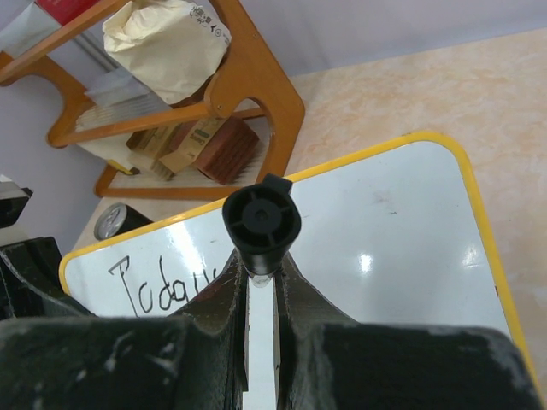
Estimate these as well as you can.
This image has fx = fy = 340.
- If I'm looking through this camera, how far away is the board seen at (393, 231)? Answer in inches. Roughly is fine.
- 8 in
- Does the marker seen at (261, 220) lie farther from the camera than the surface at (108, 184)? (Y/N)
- N
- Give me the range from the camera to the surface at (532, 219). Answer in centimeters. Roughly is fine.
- 31 cm
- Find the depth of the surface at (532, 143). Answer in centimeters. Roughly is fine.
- 35 cm
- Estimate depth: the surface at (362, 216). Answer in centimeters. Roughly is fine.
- 21 cm
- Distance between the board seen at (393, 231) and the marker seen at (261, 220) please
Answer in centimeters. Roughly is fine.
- 15 cm
